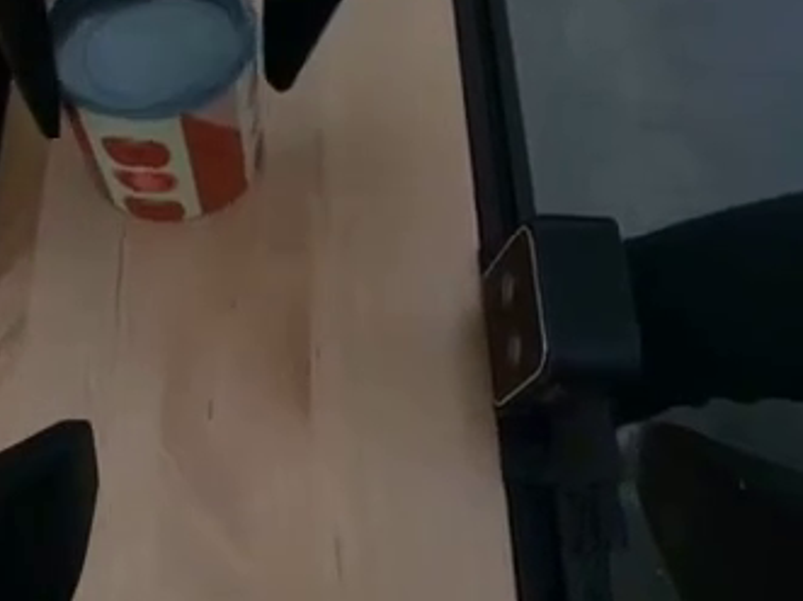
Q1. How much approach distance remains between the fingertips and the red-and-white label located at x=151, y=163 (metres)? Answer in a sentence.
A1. For the fingertips to be even with the red-and-white label located at x=151, y=163, the arm must advance 0.143 m.

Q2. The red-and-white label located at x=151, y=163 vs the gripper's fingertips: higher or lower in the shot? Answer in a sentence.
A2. The red-and-white label located at x=151, y=163 is higher in the shot.

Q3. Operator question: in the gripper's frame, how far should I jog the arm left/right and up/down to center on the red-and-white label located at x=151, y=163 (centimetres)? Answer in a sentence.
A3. In the gripper's own frame, pointing the fingers straight at the red-and-white label located at x=151, y=163 calls for a shift of 5.9 cm to the left and 2.2 cm up.

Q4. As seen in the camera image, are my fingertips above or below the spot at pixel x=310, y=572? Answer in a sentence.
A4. In the camera image, the fingertips are above the spot at pixel x=310, y=572.

